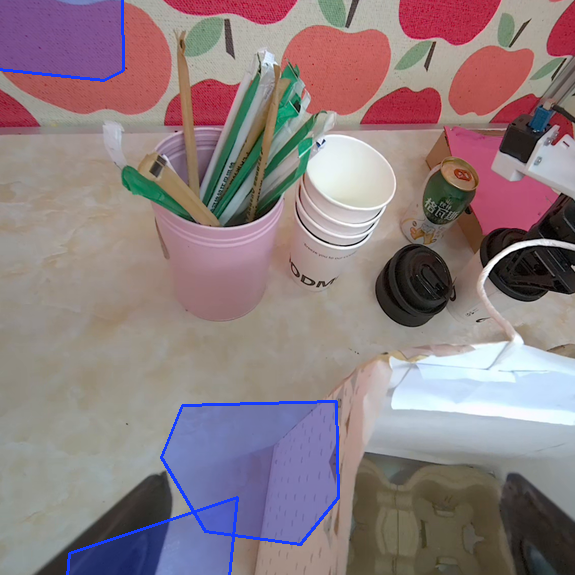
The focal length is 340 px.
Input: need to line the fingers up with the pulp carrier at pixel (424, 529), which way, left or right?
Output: right
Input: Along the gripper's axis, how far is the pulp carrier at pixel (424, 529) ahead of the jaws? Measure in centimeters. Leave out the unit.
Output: 13.8
